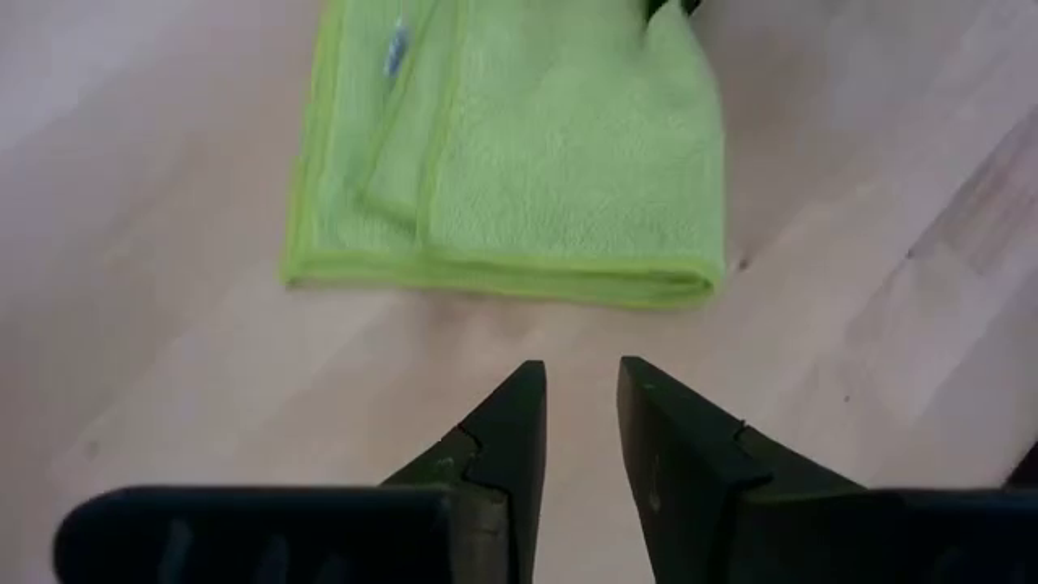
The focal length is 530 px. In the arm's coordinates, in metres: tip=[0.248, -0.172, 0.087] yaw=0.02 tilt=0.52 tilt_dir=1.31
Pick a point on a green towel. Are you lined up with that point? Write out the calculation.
Green towel: pixel (510, 172)
Spot straight below the gripper: (514, 383)
Error right in the image ~ -0.002 m
Error up in the image ~ 0.082 m
Image right, in the arm's axes = (cos(yaw), sin(yaw)) = (cos(0.02), sin(0.02)) = (1.000, 0.020)
Image up, in the arm's axes = (-sin(yaw), cos(yaw)) = (-0.020, 1.000)
Move = error right * image right + error up * image up = -0.002 * (1.000, 0.020) + 0.082 * (-0.020, 1.000) = (-0.004, 0.082) m
Target = tip + move = (0.248, -0.172) + (-0.004, 0.082) = (0.244, -0.090) m
Length of the move = sqrt((-0.004)**2 + 0.082**2) = 0.082 m
Lined up (within 0.02 m)? 0.082 >= 0.02, so no
